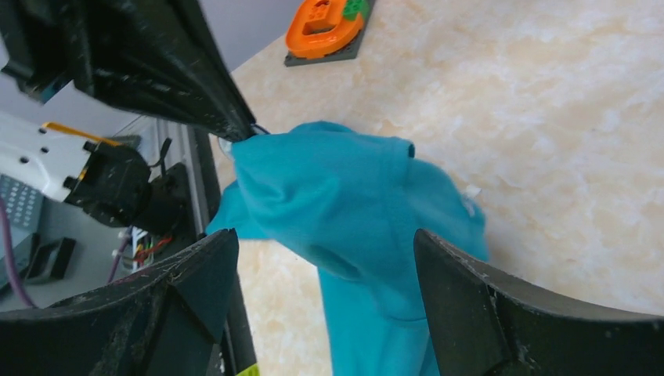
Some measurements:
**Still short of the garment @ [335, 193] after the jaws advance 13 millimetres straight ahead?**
yes

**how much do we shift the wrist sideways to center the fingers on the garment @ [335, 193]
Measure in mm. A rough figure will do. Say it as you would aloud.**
six millimetres right

